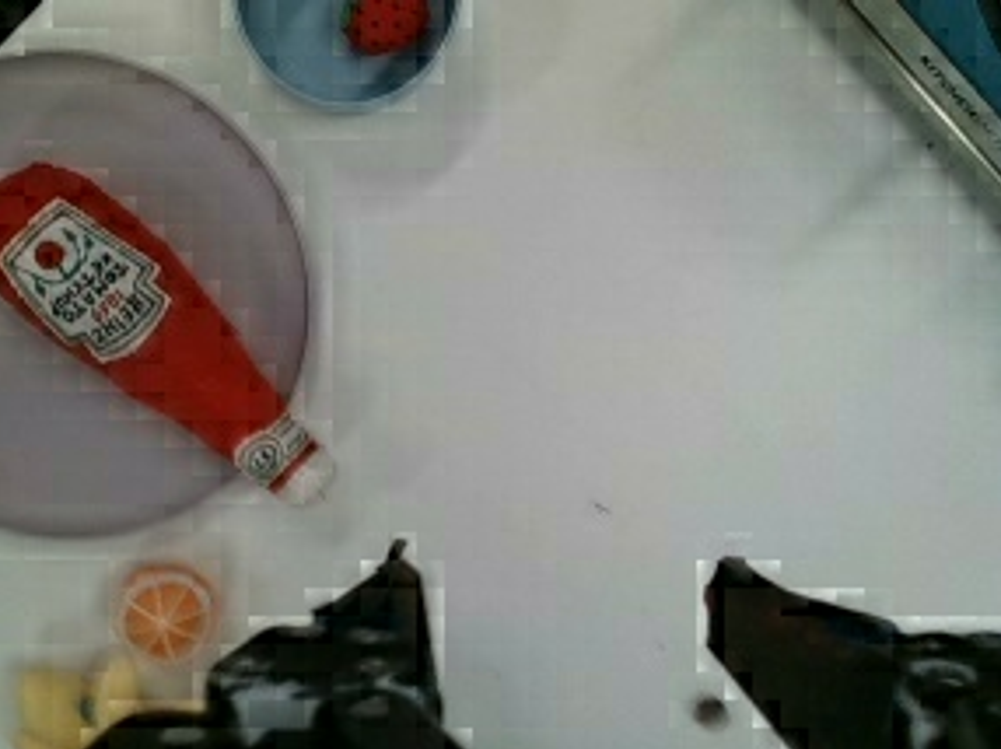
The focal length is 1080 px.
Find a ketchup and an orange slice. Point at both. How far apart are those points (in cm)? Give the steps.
Ketchup: at (138, 330), depth ~ 50.5 cm
Orange slice: at (166, 610), depth ~ 54.4 cm
Gap across the image ~ 13.8 cm
Depth gap = 54.4 - 50.5 = 3.9 cm
Straight-line distance = sqrt(gap across the image**2 + depth gap**2) = sqrt(13.8**2 + 3.9**2) = 14.3 cm
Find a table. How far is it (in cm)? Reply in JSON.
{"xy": [621, 351], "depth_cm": 54.9}
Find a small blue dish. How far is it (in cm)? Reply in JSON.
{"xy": [306, 61], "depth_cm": 54.4}
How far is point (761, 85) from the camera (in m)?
0.55
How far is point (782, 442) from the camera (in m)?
0.55
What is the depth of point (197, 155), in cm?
54.8
